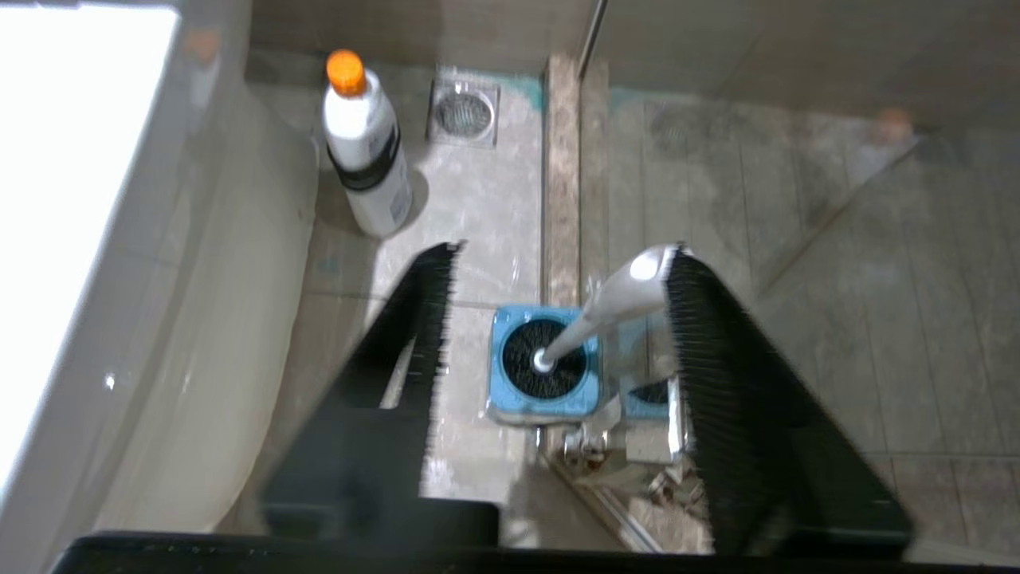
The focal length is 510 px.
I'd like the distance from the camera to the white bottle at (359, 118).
It's about 47.4 centimeters away.
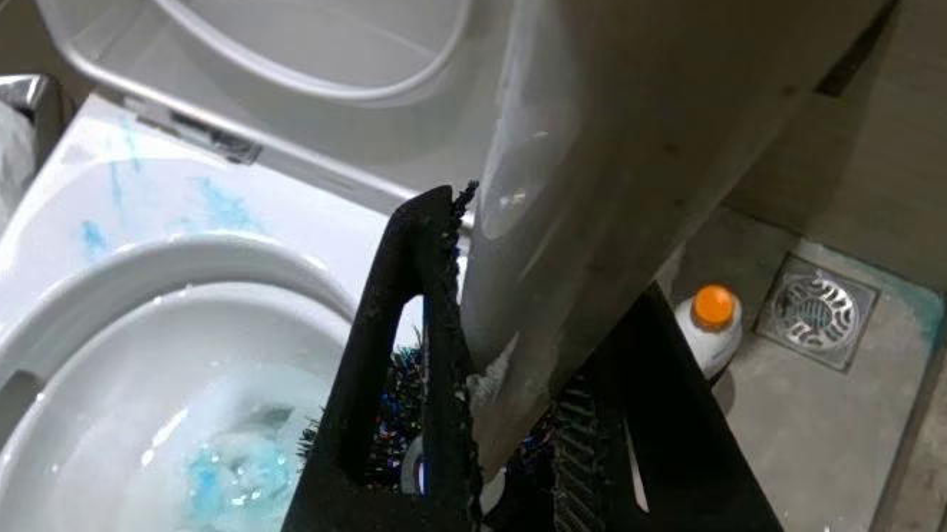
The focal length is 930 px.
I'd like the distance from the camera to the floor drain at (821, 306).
It's about 98.0 centimeters away.
